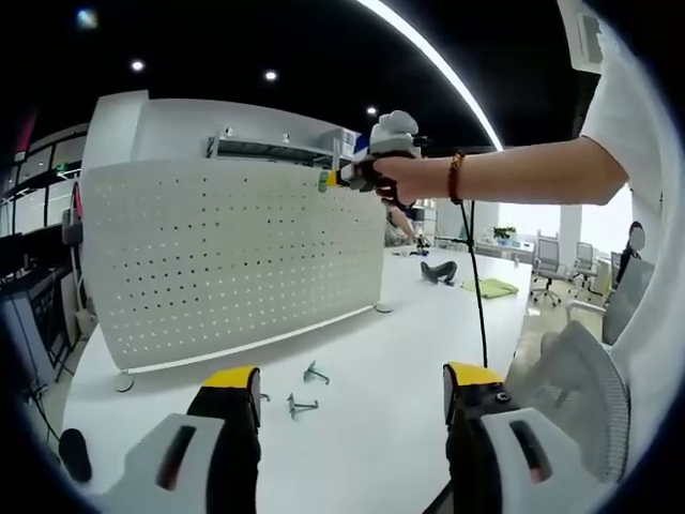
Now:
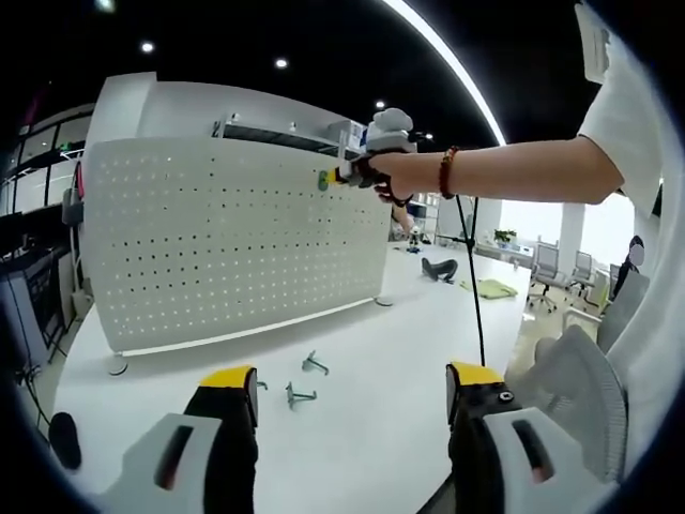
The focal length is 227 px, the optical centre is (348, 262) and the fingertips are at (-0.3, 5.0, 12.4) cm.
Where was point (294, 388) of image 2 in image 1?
[295, 399]
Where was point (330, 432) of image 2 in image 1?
[331, 439]
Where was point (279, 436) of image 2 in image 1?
[282, 444]
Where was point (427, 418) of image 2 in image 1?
[427, 421]
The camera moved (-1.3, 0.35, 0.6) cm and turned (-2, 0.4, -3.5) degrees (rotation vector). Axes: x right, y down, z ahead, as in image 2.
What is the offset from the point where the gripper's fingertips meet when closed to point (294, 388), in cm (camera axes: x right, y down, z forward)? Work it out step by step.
In image 1: (295, 399)
Lens distortion: too large to triangulate
Depth by eye ≈ 29.8 cm
Right of the camera ≈ -8.1 cm
Down from the camera ≈ 19.1 cm
From the fingertips = (right, down, depth) − fingertips = (-8.1, 19.1, 29.8) − (-0.3, 5.0, 12.4) = (-7.8, 14.1, 17.4) cm
Would closing now pinch that exact spot? no
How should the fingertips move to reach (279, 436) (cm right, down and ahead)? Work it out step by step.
In image 1: (282, 444)
Lens distortion: too large to triangulate
Depth by eye ≈ 20.7 cm
Right of the camera ≈ -8.3 cm
Down from the camera ≈ 21.3 cm
From the fingertips = (right, down, depth) − fingertips = (-8.3, 21.3, 20.7) − (-0.3, 5.0, 12.4) = (-8.0, 16.3, 8.3) cm
Would closing now pinch that exact spot? no
